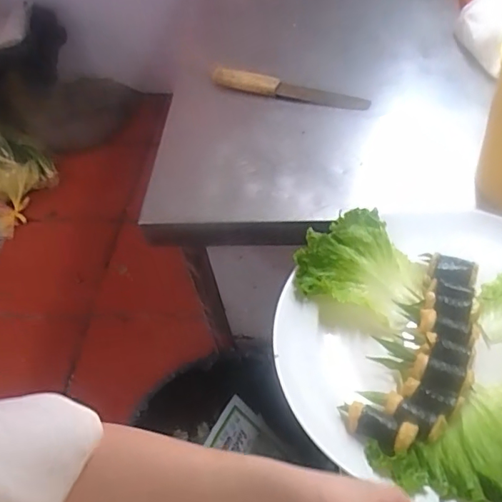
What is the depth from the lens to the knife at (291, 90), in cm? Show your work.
Edges: (210, 74), (369, 108)
True size across the view ~ 27.1 cm
Size in pixels = sqrt((369 - 210)**2 + (108 - 74)**2) = 163 px
Focal length ~ 520 px
Depth = focal length * true size / size in pixels = 520 * 27.1 / 163 = 86.5 cm
